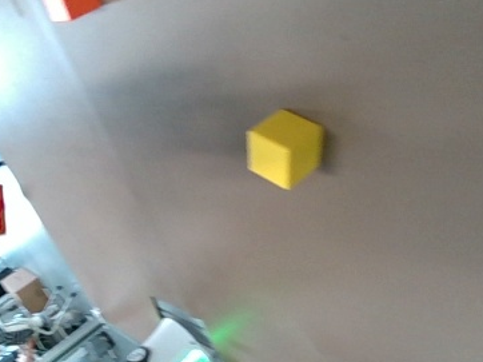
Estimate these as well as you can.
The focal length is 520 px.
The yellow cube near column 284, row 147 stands 53 mm high.
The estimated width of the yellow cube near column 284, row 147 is 77 mm.
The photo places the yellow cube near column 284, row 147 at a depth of 469 mm.
